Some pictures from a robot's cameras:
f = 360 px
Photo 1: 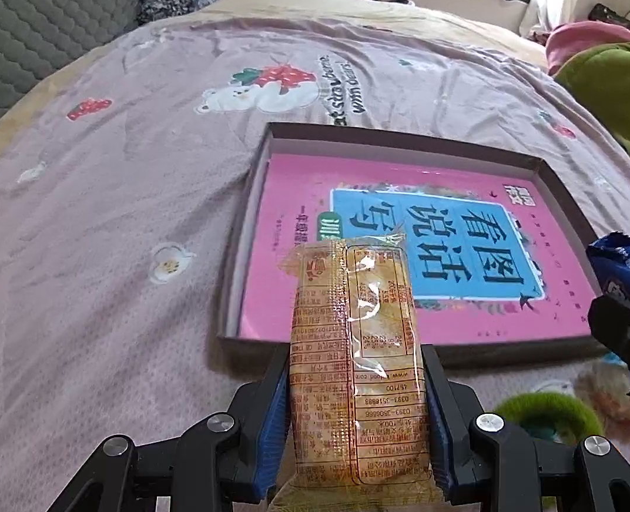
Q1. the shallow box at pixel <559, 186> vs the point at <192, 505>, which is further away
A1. The shallow box at pixel <559, 186>.

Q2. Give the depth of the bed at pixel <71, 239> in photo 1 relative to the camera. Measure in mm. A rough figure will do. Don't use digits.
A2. Two hundred forty-five millimetres.

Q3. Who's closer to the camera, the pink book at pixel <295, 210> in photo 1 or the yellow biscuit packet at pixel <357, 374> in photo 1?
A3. The yellow biscuit packet.

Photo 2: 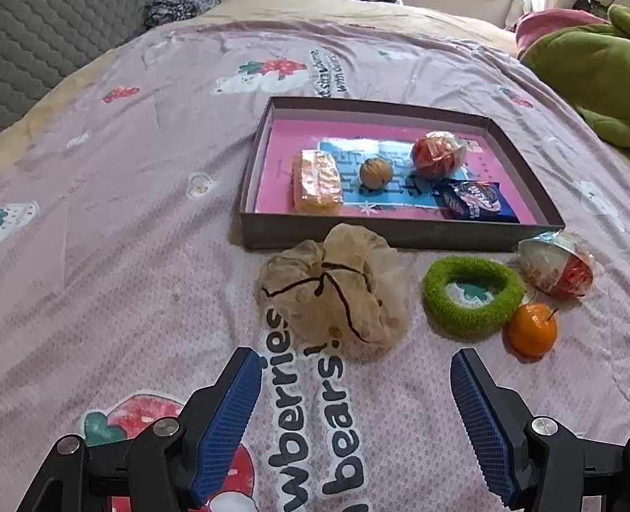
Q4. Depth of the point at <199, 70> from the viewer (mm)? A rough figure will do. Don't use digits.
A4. Five hundred fifty-three millimetres.

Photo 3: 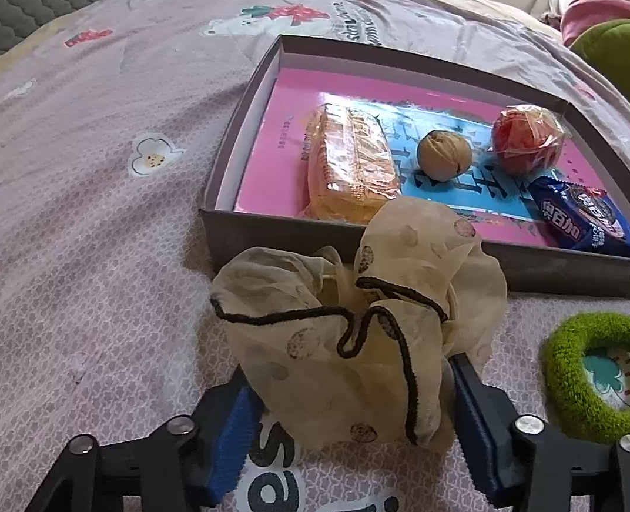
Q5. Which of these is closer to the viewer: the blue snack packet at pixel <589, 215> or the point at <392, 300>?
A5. The point at <392, 300>.

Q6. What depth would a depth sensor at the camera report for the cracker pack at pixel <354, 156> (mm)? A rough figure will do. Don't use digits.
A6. One hundred sixty-six millimetres.

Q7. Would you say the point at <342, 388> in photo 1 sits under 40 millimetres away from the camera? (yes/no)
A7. No.

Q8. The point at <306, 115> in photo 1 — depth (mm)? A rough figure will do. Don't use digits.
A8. Three hundred ninety-five millimetres.

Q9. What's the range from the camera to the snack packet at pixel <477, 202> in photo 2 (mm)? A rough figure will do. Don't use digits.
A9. Three hundred three millimetres.

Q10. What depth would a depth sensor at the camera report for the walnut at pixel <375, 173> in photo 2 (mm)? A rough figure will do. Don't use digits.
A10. Three hundred thirty millimetres.

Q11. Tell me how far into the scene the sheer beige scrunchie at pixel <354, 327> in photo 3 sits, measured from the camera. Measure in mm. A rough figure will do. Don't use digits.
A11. Ninety-five millimetres.

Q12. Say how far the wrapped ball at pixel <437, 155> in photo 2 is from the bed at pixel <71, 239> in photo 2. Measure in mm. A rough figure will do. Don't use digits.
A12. Three hundred fifty-four millimetres.

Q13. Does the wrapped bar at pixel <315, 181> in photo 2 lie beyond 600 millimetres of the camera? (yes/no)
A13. No.

